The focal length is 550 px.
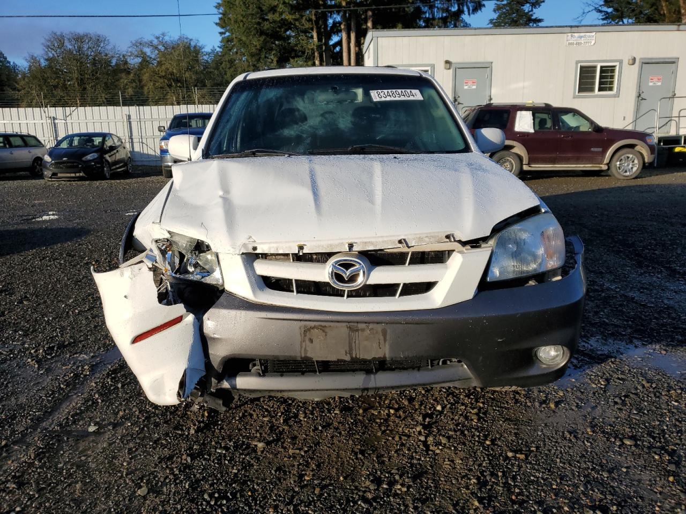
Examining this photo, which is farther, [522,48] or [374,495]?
[522,48]

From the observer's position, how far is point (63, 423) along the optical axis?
261 centimetres

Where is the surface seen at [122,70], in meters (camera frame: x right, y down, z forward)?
(-15.03, -12.69, 37.25)

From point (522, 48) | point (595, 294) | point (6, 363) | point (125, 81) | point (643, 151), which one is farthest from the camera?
point (125, 81)

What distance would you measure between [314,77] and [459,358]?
2359 millimetres

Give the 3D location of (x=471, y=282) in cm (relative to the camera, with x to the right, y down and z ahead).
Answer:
(50, 10, 213)

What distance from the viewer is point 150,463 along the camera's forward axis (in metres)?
2.29

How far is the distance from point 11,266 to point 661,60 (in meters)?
18.6

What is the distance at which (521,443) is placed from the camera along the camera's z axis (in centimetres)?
240

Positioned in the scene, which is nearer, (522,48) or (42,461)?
(42,461)

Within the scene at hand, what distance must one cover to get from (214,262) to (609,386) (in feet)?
7.05

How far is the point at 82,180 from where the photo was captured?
1555 cm

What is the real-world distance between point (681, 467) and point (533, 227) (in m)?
1.13

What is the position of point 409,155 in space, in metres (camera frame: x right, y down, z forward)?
(0.37, -0.57, 3.06)

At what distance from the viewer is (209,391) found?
7.16ft

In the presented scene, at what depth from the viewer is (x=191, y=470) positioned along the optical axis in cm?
225

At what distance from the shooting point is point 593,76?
1700cm

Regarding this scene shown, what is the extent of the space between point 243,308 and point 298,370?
14.0 inches

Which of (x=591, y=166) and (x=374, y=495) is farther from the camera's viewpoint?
(x=591, y=166)

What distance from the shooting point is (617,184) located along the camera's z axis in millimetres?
11953

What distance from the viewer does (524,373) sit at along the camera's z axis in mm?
2258

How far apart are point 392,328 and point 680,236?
5711 mm

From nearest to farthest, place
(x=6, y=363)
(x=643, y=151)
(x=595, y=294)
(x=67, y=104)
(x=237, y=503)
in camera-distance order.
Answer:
(x=237, y=503) < (x=6, y=363) < (x=595, y=294) < (x=643, y=151) < (x=67, y=104)
